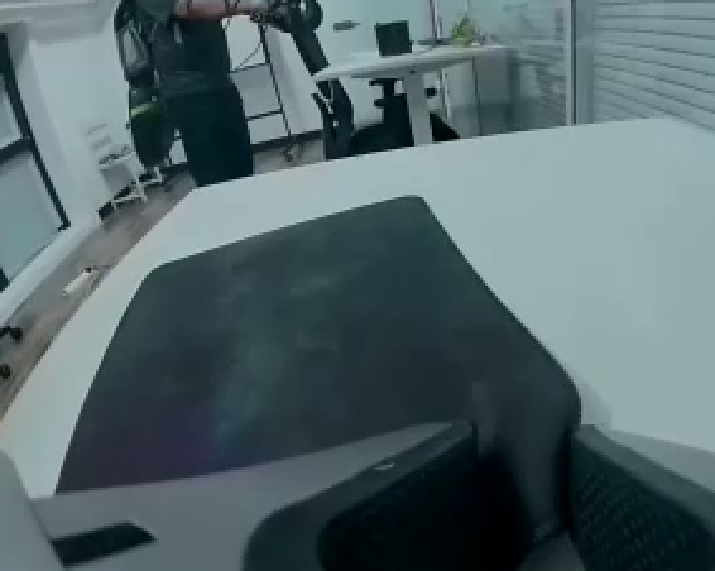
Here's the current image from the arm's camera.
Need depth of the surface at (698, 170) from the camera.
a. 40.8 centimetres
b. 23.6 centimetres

b. 23.6 centimetres

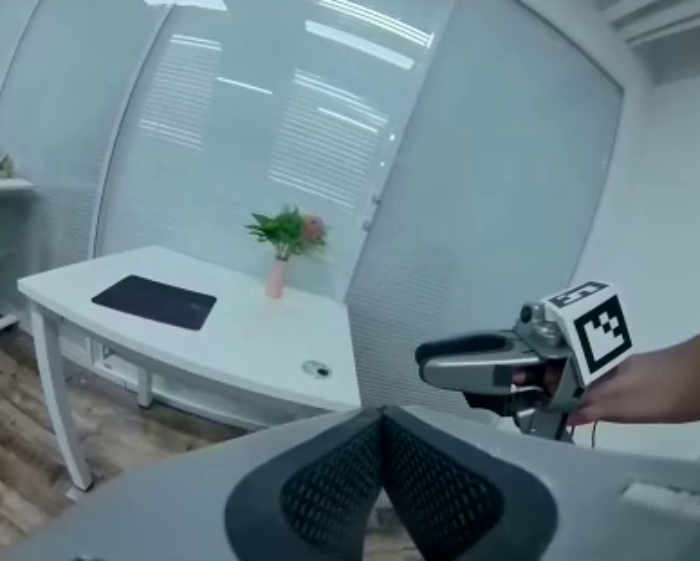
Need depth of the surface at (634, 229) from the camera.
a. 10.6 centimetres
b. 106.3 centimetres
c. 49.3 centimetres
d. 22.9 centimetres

b. 106.3 centimetres

